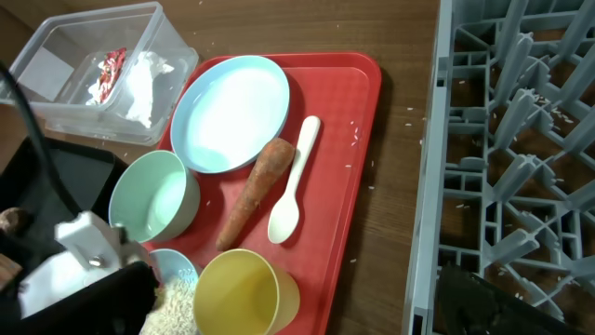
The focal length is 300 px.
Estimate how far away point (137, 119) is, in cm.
44.4
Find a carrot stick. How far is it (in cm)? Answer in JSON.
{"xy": [256, 190], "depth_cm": 33.5}
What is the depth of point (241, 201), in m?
0.336
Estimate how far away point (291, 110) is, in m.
0.396
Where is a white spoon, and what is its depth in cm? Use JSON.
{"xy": [289, 194], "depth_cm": 33.6}
